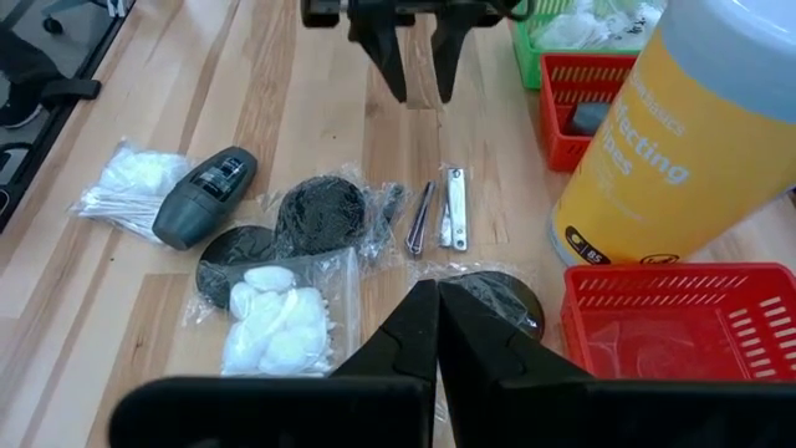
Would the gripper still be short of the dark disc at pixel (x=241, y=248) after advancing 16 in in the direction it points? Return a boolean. False
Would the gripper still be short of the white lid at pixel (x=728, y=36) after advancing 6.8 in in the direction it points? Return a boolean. False
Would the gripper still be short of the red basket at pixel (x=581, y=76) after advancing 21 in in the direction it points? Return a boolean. False
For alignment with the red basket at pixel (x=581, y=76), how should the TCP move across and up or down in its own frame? Right 17.0 cm / up 5.5 cm.
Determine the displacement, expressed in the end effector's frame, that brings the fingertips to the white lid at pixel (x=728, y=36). Right 12.3 cm / up 7.1 cm / forward 8.4 cm.
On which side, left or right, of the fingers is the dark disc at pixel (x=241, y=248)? Left.
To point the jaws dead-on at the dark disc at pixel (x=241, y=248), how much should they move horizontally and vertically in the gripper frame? Left 14.3 cm / down 8.0 cm.
